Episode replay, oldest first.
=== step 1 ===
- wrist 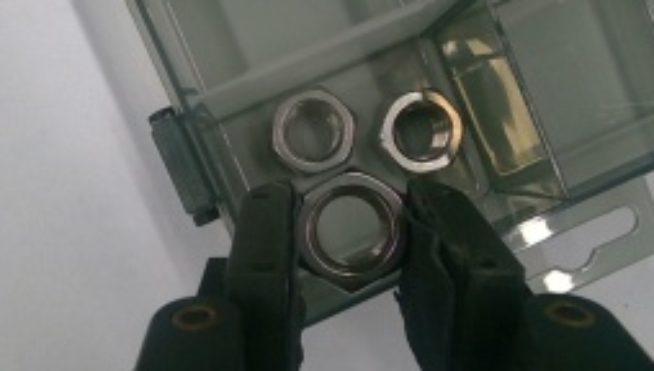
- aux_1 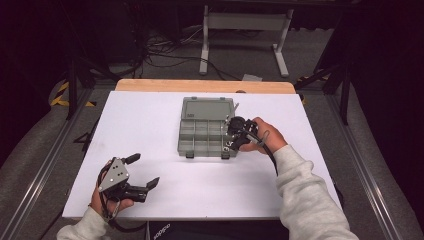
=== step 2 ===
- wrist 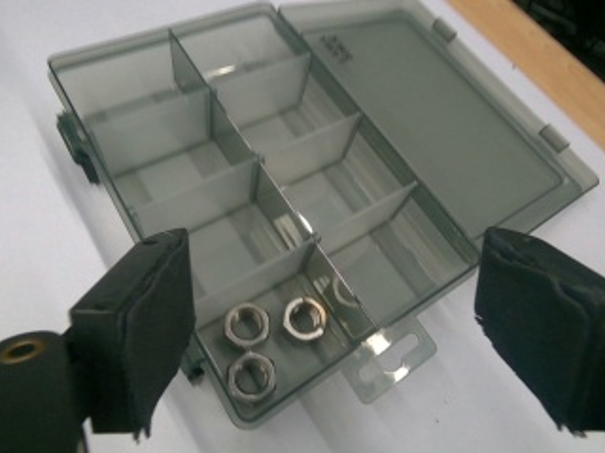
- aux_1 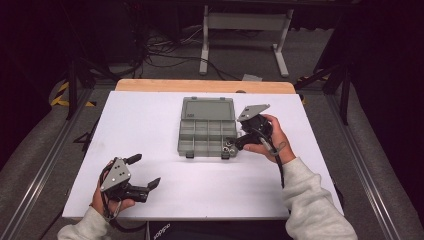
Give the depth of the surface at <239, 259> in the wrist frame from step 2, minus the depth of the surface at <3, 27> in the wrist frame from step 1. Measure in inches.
2.9
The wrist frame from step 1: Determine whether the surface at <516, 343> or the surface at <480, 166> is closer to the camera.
surface at <516, 343>
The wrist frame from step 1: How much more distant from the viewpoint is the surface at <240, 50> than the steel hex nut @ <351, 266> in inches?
2.2
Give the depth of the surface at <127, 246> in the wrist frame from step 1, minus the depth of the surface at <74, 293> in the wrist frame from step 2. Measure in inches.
-1.8
